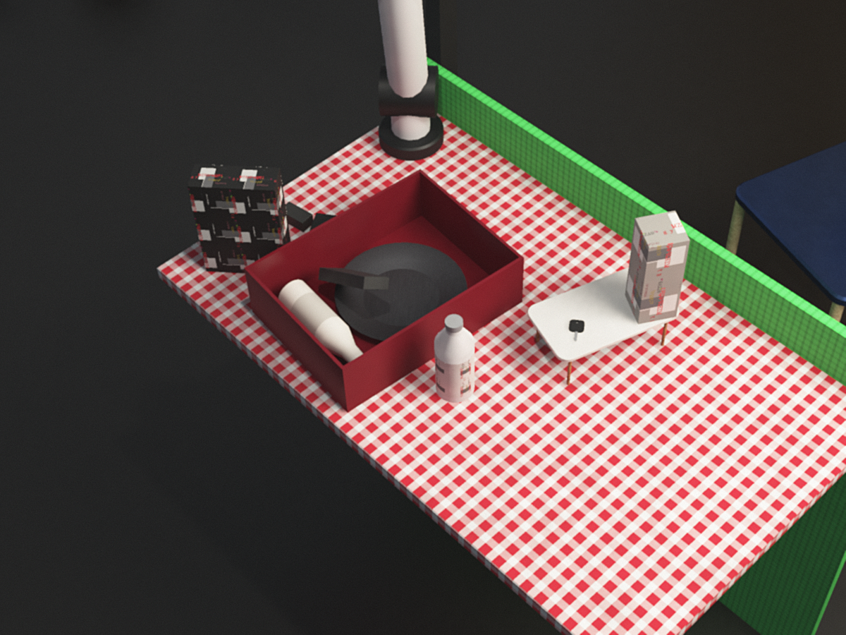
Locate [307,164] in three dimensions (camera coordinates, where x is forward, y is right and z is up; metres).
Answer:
(4.064, -0.350, 0.464)

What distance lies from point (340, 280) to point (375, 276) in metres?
0.073

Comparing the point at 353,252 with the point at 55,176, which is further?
the point at 55,176

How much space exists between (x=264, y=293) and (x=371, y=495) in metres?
1.049

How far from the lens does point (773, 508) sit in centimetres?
216.8

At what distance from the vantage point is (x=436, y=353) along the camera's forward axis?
2251 millimetres

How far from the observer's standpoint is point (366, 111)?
13.826 ft

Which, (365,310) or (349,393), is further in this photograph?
(365,310)

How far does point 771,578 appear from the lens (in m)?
2.849

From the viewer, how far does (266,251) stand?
2484mm

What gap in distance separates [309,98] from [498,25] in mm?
712

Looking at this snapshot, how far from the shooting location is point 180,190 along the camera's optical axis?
13.140 feet

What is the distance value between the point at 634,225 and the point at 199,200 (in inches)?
30.54

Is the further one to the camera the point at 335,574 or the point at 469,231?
the point at 335,574

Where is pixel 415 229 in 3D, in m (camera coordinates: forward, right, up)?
(2.596, -0.014, 0.170)

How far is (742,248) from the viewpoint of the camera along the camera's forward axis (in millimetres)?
3788

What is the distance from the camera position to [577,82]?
4276 mm
